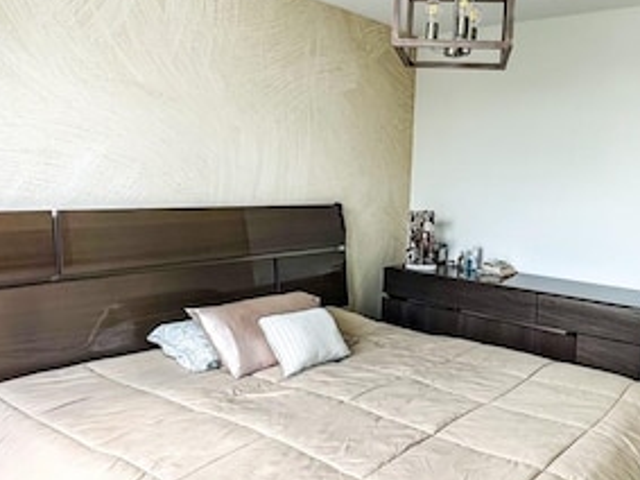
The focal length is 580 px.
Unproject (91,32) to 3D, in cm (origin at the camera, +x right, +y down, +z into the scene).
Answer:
(-97, -92, 268)

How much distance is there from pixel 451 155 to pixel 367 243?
89 centimetres

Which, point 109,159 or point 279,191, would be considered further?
point 279,191

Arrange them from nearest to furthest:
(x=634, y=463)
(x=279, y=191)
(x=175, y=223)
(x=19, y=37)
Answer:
(x=634, y=463)
(x=19, y=37)
(x=175, y=223)
(x=279, y=191)

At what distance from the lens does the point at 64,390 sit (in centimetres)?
227

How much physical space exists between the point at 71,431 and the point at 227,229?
1.44 metres

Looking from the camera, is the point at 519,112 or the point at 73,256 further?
the point at 519,112

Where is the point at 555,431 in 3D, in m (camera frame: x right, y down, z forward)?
(0.77, 0.62, 1.82)

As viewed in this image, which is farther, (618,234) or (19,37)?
(618,234)

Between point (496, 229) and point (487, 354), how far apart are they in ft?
4.82

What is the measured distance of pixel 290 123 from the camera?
3507mm

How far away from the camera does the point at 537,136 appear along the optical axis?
3657 mm

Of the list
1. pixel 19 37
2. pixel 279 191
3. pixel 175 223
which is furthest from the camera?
pixel 279 191

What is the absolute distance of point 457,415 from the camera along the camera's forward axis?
1.98 meters

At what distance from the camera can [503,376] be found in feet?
7.74

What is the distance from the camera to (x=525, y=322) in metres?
3.26

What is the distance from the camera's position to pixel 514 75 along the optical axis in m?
3.73

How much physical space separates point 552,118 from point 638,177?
672mm

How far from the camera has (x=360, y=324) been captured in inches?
124

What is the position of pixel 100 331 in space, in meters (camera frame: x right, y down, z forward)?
(-0.94, 0.39, 2.73)

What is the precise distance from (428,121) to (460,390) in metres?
2.53

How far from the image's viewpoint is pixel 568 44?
136 inches

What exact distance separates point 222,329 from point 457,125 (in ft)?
7.86
